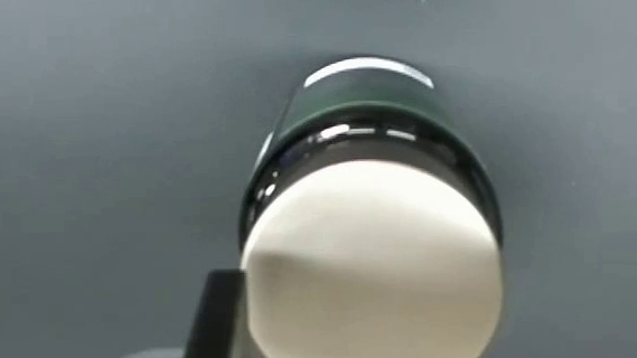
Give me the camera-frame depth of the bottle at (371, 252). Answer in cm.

15.9

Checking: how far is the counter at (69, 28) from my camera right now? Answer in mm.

272

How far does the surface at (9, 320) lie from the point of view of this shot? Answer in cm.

30.5

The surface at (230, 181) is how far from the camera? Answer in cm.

28.4

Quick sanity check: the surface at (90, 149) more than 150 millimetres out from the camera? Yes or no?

Yes

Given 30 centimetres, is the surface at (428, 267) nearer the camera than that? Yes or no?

Yes

